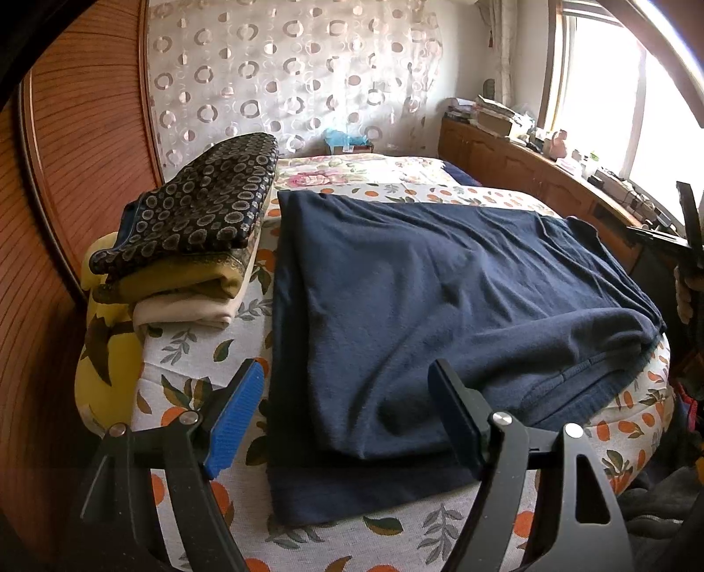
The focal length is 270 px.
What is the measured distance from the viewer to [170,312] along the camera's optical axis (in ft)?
0.584

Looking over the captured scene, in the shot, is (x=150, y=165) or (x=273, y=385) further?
(x=150, y=165)

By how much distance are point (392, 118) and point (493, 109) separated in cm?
78.3

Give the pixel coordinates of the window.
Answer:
[607,88]

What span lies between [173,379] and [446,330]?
0.641ft

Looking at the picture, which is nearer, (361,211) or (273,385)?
(273,385)

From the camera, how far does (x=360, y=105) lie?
1.645 metres

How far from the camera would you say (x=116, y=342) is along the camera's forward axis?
25.1 cm

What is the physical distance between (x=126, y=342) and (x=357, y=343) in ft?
0.946

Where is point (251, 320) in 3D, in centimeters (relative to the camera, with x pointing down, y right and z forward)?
(1.7, -7.0, 19.8)

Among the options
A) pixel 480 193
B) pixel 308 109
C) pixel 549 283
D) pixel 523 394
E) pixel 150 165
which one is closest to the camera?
pixel 523 394

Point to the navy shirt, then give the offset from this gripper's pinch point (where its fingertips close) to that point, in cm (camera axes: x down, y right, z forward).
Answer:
[440, 308], offset (-2.7, 7.4, 6.8)

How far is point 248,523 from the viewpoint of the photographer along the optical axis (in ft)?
0.323

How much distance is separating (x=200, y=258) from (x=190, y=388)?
93 millimetres

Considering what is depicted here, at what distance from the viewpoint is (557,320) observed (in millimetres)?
182

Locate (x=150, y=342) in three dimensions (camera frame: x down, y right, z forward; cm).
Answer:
(3.4, -15.1, 17.2)

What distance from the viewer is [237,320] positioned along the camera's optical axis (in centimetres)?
19.7

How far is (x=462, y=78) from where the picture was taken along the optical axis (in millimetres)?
1566

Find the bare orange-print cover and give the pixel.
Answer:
[185,352]

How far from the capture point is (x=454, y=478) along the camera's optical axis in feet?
0.395
